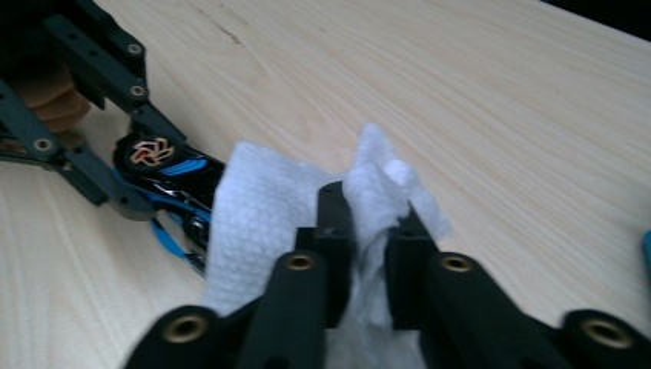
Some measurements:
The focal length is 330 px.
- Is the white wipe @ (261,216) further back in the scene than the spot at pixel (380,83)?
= No.
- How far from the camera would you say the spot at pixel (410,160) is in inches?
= 9.0
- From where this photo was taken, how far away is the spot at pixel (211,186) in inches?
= 5.4
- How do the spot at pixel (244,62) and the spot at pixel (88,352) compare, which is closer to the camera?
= spot at pixel (88,352)
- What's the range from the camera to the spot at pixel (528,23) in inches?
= 14.2
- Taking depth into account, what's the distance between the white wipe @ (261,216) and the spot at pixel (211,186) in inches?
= 2.0
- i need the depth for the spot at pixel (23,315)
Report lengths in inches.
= 6.2
